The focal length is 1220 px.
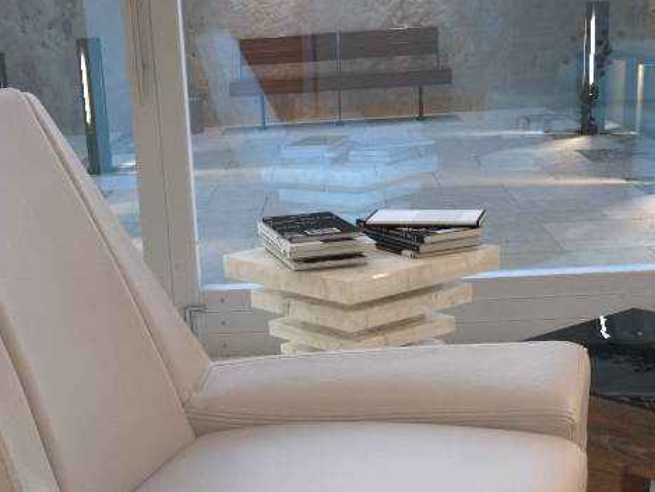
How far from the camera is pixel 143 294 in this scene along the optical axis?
6.60ft

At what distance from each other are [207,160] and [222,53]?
0.33 m

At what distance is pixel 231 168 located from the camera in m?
4.02

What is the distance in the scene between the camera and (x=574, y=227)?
4.05 m

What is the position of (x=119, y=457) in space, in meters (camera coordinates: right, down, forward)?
(-0.32, 0.32, 1.83)

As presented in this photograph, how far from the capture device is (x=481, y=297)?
403 centimetres

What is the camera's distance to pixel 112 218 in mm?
2031

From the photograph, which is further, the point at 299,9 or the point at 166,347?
the point at 299,9

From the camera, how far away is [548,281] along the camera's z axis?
402 centimetres

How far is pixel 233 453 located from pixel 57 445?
359mm

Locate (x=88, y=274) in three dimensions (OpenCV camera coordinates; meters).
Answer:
(-0.37, 0.04, 1.89)

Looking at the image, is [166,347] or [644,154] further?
[644,154]

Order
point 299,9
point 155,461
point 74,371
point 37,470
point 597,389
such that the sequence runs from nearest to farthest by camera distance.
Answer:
point 37,470 < point 74,371 < point 155,461 < point 597,389 < point 299,9

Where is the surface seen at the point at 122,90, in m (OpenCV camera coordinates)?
(-0.66, -0.49, 3.98)

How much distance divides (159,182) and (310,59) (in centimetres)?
60

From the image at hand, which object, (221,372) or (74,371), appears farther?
(221,372)

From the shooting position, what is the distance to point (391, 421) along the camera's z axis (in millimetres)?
2027

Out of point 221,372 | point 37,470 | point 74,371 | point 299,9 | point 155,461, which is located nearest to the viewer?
point 37,470

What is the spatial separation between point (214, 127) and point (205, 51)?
23 centimetres

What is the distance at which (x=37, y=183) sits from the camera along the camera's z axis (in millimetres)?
1867

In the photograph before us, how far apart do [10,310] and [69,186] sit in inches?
12.9

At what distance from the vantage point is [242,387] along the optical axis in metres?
2.06

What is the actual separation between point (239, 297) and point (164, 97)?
0.67 meters
